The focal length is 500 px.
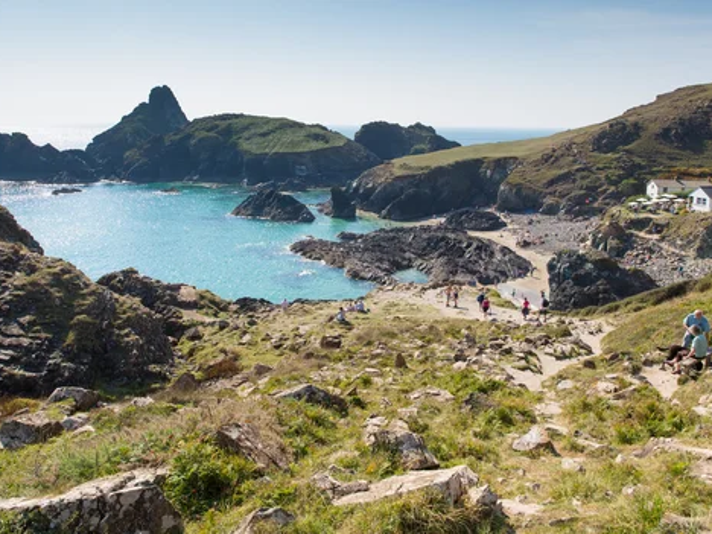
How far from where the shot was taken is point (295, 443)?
30.7 feet

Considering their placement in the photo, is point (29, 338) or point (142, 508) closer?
point (142, 508)

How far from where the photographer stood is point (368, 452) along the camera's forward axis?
27.7 feet

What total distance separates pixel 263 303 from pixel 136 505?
131 ft

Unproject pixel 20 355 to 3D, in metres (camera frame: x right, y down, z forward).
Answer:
(-13.52, 3.57, 20.68)

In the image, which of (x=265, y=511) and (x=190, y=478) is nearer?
(x=265, y=511)

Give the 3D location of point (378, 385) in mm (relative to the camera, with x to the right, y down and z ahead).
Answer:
(691, 3655, 15383)

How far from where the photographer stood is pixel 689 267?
51604mm

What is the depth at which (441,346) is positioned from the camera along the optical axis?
22.0m

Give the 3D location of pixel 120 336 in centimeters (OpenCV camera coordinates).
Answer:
(-1068, 319, 2316)

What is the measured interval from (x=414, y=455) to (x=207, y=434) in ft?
11.2

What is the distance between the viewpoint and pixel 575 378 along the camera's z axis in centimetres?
1561

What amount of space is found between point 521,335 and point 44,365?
20565mm

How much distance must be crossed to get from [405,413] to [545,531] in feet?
19.4

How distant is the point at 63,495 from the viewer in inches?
236

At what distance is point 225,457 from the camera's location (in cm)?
778

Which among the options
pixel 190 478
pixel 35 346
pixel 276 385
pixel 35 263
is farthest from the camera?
pixel 35 263

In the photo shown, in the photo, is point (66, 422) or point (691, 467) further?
point (66, 422)

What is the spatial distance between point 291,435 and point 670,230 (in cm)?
6769

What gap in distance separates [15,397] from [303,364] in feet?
34.9

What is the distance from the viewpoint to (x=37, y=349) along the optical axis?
21166 mm

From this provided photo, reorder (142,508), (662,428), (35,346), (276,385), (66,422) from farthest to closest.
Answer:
(35,346)
(276,385)
(66,422)
(662,428)
(142,508)

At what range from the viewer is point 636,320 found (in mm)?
22386
